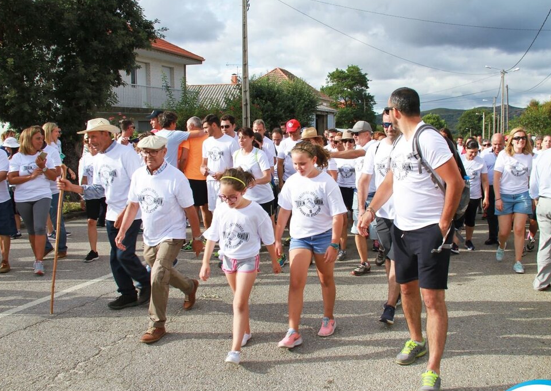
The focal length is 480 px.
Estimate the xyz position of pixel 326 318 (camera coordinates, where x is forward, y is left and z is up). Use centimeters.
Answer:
(440, -47, -112)

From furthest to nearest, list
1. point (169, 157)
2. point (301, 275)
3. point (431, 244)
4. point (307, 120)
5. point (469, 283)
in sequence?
point (307, 120) → point (169, 157) → point (469, 283) → point (301, 275) → point (431, 244)

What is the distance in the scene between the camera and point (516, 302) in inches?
206

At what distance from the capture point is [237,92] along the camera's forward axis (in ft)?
97.8

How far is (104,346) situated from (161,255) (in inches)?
35.8

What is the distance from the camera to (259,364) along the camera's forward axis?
3.81 meters

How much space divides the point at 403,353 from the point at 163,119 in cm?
523

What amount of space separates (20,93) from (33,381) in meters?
12.4

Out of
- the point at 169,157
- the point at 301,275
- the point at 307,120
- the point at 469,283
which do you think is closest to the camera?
the point at 301,275

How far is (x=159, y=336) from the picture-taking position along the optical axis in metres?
4.29

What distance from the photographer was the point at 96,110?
16.4m

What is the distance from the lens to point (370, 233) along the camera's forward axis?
5858 millimetres

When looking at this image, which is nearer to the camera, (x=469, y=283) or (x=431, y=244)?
(x=431, y=244)

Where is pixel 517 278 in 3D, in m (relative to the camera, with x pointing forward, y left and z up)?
(6.21, -3.11, -1.07)

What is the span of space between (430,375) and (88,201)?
5.18 metres

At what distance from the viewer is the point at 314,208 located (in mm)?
4180

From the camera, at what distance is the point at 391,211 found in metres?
4.91

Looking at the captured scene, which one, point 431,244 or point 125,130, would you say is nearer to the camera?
point 431,244

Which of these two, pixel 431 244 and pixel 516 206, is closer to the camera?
pixel 431 244

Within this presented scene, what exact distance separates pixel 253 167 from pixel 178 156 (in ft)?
5.99

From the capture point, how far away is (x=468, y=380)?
11.3 ft

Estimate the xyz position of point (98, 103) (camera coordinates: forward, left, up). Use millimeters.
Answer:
(15922, 5796, 2997)

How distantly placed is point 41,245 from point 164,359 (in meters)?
3.55
